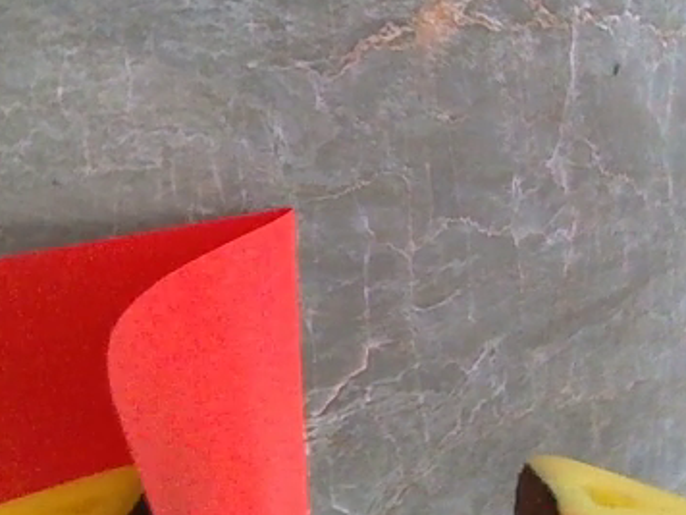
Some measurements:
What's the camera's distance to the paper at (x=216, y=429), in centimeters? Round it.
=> The depth is 12 centimeters.
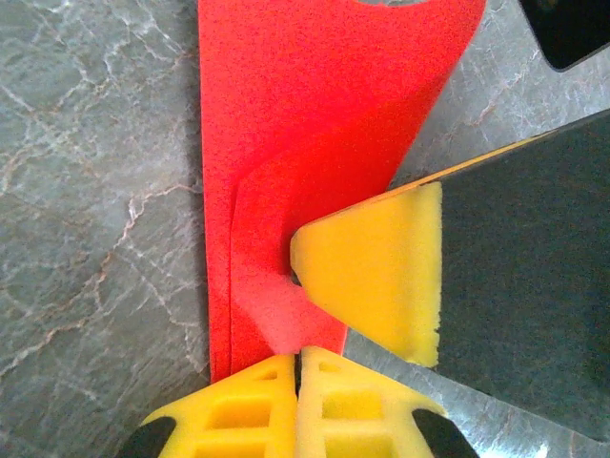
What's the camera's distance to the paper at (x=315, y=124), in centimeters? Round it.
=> The depth is 10 centimeters.
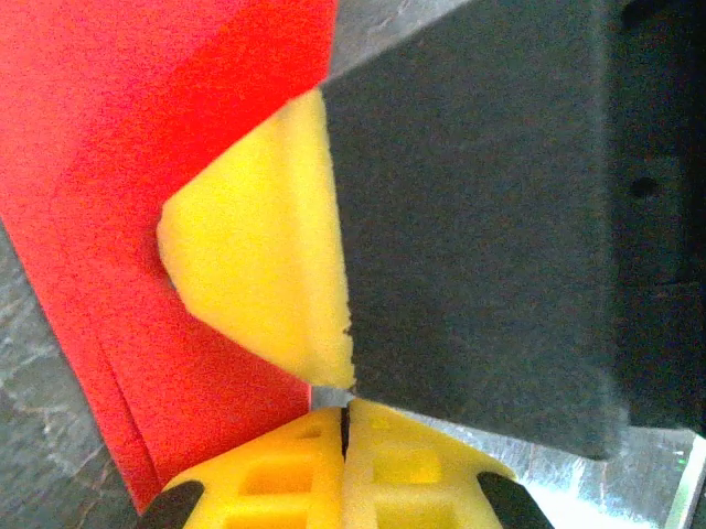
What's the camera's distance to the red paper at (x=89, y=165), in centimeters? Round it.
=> The depth is 7 centimeters.
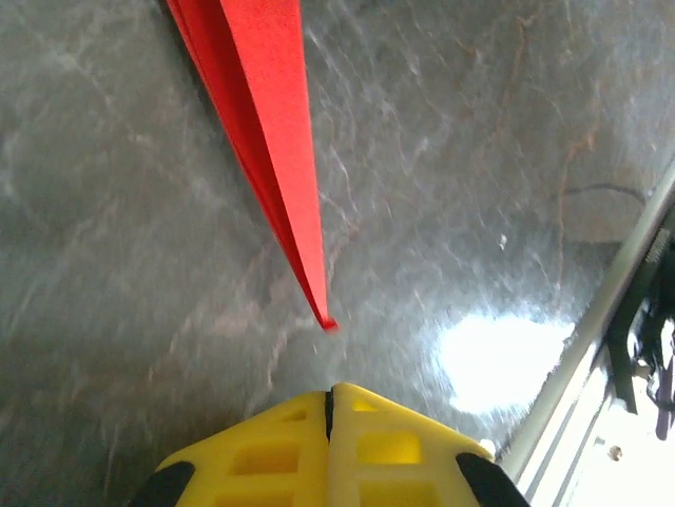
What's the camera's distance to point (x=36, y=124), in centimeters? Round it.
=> The depth is 6 centimeters.
